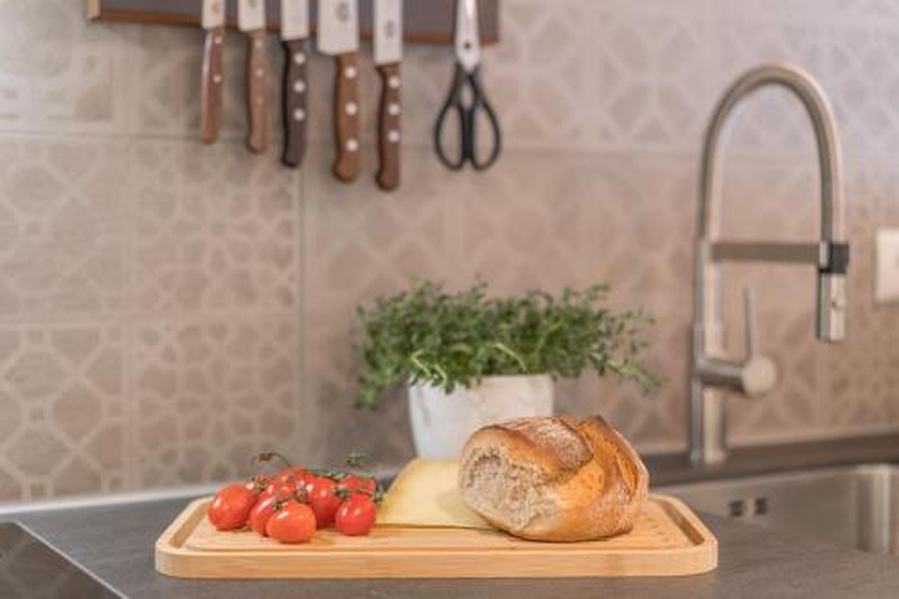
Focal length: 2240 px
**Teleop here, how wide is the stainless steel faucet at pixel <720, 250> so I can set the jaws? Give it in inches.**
I'd estimate 6.0 inches.

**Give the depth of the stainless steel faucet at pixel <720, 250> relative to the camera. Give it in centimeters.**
233.3 centimeters, roughly.

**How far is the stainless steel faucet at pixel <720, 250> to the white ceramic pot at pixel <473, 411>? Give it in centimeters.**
That's roughly 42.3 centimeters.

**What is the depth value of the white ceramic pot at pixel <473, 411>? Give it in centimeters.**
The depth is 203.6 centimeters.

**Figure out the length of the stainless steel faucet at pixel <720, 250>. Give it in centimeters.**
Roughly 41.3 centimeters at its longest.

